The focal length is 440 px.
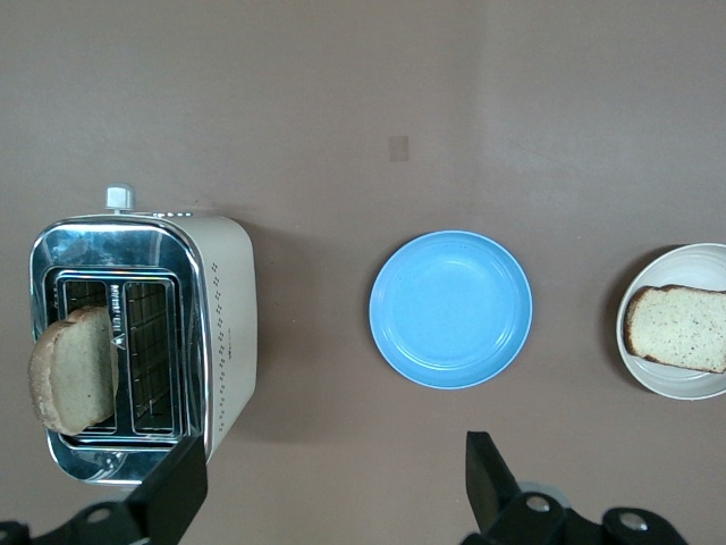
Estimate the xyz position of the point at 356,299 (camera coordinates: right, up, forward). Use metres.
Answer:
(-0.012, -0.027, 0.556)

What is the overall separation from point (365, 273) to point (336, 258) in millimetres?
41

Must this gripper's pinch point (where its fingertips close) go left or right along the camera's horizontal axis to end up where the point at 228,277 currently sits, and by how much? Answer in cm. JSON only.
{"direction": "left", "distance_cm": 12.7}

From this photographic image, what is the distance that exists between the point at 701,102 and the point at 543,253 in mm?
252

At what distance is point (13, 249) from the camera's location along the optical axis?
55.0 cm

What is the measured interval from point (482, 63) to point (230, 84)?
29.8 centimetres

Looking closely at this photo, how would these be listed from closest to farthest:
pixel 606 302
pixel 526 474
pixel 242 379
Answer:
pixel 242 379
pixel 606 302
pixel 526 474

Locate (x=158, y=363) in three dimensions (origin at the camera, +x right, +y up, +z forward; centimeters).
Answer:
(-19.6, -8.1, 41.2)

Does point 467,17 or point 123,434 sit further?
point 467,17

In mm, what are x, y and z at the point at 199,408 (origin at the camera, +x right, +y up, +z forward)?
(-150, -117, 391)

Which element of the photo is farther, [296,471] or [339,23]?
[296,471]

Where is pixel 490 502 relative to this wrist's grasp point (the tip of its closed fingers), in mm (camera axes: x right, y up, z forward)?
(44, 1, -46)

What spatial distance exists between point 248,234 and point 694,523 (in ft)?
2.342

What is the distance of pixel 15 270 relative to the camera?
55.4 centimetres

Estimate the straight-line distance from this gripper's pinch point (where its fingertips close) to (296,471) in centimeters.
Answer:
48.1

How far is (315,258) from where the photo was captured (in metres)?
0.548

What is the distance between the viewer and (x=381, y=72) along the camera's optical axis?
514 mm

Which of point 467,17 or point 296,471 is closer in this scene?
point 467,17

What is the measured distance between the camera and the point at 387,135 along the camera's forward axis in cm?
52.5

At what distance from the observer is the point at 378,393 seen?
1.885 ft

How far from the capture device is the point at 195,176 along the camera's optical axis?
0.534 meters

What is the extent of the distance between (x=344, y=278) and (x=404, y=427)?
0.702 ft

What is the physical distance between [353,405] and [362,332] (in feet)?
0.331

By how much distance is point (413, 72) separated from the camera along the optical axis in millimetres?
514

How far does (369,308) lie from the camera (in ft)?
1.829

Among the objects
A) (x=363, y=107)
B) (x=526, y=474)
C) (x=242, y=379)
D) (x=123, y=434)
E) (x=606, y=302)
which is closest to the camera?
(x=123, y=434)

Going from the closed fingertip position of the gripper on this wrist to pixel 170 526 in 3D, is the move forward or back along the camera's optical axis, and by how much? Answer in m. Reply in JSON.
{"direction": "back", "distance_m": 0.041}
